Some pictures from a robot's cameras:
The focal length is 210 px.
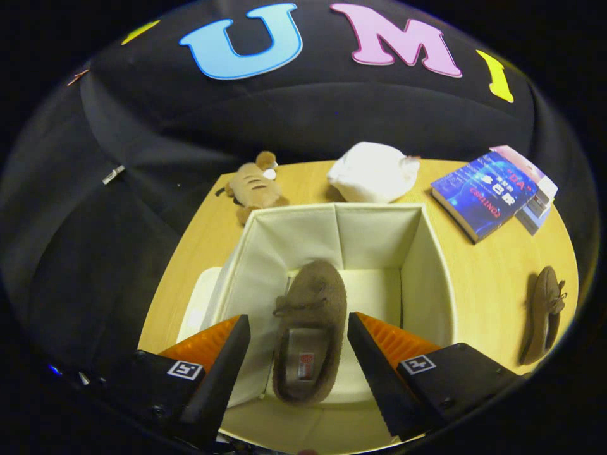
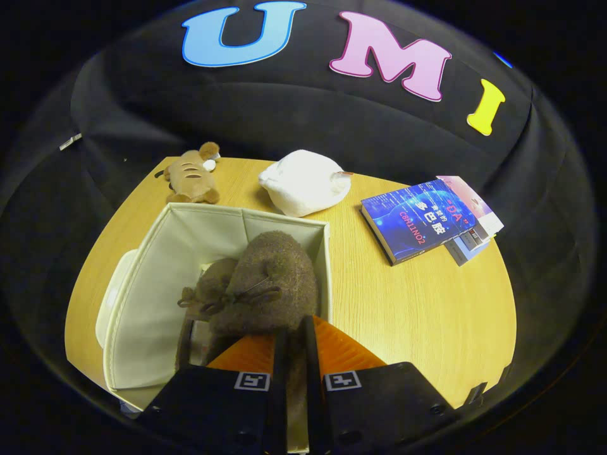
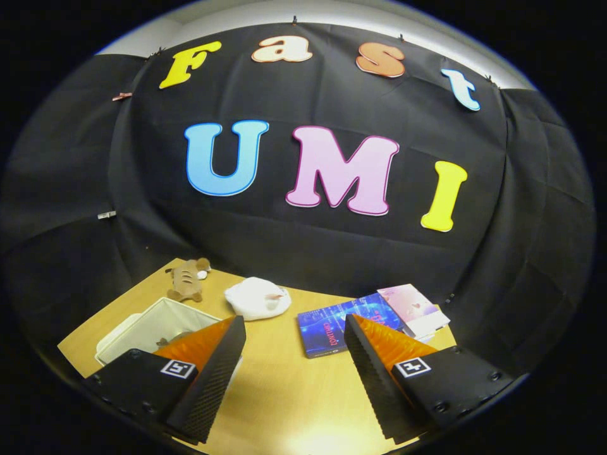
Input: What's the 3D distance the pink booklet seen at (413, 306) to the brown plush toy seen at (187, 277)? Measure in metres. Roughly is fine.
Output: 0.74 meters
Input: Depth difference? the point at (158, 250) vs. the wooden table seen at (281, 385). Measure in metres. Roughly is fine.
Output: 0.52 meters
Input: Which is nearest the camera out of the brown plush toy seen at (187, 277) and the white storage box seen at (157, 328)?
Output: The white storage box
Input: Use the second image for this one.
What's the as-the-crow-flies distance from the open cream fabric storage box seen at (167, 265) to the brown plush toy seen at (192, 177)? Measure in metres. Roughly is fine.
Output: 0.28 meters
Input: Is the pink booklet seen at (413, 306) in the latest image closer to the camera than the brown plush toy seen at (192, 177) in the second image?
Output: No
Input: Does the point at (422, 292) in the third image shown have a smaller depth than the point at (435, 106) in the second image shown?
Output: No
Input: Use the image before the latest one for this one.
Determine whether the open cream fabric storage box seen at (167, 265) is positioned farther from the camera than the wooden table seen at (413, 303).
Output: No
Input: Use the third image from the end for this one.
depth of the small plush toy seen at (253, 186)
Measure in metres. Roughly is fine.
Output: 0.45 meters
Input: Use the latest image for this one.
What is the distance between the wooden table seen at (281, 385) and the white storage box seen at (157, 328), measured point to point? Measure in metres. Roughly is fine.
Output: 0.32 meters
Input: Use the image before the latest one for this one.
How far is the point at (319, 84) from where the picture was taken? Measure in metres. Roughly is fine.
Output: 0.41 meters
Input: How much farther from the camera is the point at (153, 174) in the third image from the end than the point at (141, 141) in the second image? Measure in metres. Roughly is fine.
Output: 0.12 meters
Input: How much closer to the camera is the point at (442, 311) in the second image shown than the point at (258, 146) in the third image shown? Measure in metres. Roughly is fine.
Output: 0.34 meters
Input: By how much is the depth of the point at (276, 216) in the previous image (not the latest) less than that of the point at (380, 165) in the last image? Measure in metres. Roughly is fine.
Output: 0.43 meters
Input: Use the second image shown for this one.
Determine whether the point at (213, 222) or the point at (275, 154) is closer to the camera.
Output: The point at (213, 222)
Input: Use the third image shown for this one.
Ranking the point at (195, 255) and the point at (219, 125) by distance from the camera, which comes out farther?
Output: The point at (195, 255)
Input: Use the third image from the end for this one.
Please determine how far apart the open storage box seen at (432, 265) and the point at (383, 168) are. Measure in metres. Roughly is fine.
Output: 0.24 meters
